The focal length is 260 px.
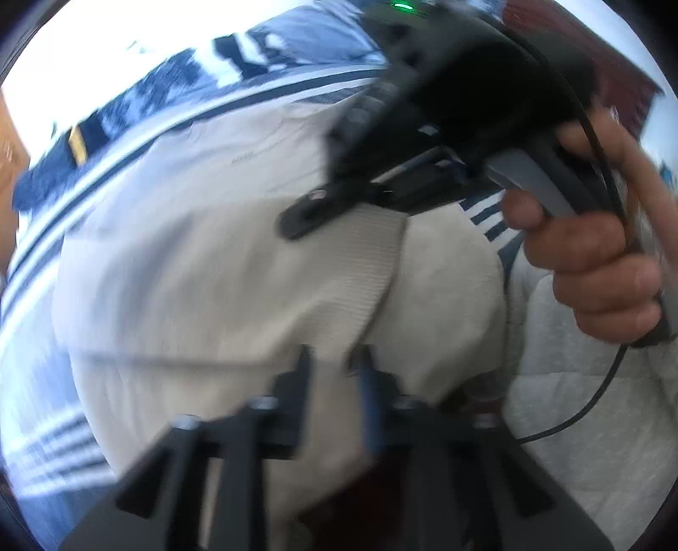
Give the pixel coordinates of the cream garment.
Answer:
[220, 271]

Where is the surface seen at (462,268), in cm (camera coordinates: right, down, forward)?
(12.3, -1.6, 23.4)

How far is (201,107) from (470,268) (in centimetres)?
75.6

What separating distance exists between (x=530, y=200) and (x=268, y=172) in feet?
0.980

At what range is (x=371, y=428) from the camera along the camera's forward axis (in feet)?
0.227

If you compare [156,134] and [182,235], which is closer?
[182,235]

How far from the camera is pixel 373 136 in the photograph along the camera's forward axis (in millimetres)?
80

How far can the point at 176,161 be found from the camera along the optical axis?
334 mm

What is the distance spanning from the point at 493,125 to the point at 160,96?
97.4 centimetres

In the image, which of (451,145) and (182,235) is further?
(182,235)

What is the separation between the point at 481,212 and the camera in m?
0.290

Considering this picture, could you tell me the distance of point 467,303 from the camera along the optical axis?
216mm

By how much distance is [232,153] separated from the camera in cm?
34.4

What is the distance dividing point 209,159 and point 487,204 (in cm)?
41.9

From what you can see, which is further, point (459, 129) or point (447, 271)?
point (447, 271)

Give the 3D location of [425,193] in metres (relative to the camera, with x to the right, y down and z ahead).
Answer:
(0.041, -0.042, 0.111)

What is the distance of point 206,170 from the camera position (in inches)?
12.91

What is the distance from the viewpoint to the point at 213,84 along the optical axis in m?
0.592
